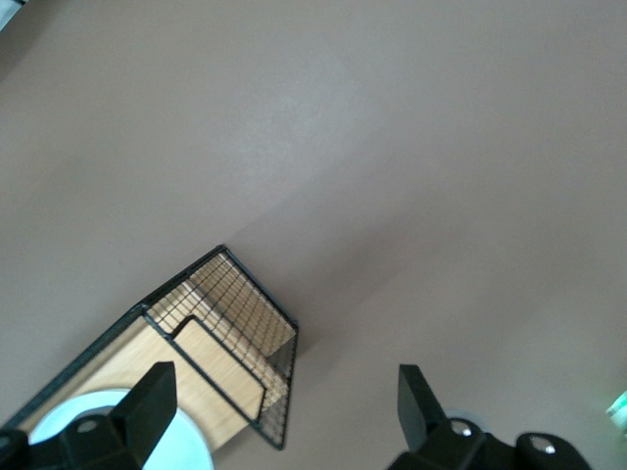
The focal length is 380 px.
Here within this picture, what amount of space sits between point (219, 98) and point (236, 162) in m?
0.082

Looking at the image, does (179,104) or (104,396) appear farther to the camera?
(179,104)

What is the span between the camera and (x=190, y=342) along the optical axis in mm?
369

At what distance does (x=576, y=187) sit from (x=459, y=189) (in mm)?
157

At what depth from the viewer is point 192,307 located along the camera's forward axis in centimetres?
34.7

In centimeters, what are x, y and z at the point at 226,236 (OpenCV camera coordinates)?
(-12.1, 0.0, 51.3)

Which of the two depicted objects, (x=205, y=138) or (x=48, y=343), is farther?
(x=48, y=343)

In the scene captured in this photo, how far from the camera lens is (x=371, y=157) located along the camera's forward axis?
49.4 cm

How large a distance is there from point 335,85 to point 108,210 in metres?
0.343

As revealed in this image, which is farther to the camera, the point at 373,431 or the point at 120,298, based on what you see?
the point at 373,431

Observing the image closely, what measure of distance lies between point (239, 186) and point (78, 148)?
0.216 metres

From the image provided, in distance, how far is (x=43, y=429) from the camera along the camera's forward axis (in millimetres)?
363

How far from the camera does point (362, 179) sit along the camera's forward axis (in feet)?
1.637

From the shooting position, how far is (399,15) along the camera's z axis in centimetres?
46.4

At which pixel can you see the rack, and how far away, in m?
(211, 357), 0.373 m

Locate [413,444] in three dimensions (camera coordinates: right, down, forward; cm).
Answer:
(3.2, 6.8, 12.3)

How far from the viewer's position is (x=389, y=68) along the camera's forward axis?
0.475 meters

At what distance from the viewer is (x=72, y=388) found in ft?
1.233
